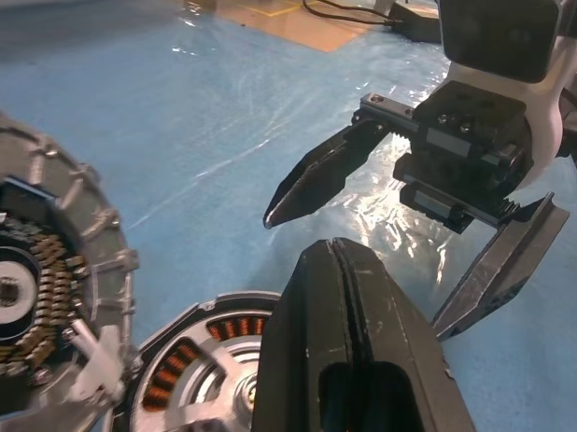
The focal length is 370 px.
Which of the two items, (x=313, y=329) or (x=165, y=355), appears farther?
(x=165, y=355)

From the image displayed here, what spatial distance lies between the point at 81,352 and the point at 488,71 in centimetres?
16.9

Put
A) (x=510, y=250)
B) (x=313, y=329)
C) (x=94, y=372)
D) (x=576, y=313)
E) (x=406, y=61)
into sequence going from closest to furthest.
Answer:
1. (x=313, y=329)
2. (x=94, y=372)
3. (x=510, y=250)
4. (x=576, y=313)
5. (x=406, y=61)

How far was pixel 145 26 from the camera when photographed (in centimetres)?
46.0

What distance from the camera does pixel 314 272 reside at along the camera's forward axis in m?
0.078

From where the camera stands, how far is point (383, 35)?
2.157 feet

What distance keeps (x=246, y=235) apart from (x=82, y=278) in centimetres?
13.2

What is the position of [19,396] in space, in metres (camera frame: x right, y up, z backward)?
(-0.063, -0.042, -0.086)

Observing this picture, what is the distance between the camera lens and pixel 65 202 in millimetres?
94

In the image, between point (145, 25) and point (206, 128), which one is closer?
point (206, 128)

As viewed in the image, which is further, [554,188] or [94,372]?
[554,188]

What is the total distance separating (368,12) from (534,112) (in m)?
0.729

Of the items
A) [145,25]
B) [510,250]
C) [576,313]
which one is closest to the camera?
[510,250]

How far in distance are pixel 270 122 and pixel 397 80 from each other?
0.244 meters

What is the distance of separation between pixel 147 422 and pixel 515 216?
149mm

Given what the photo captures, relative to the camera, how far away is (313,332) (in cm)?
6.4

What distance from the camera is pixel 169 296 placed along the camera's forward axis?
0.185 meters

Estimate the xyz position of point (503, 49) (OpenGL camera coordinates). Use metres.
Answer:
(0.078, 0.061, -0.132)

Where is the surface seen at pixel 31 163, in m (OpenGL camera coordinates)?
(-0.062, 0.013, -0.088)

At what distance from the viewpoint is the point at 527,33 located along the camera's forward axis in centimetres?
12.4

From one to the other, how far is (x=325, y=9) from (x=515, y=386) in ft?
2.353

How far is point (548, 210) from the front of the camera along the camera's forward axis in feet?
0.448

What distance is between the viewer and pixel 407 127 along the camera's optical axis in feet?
0.552
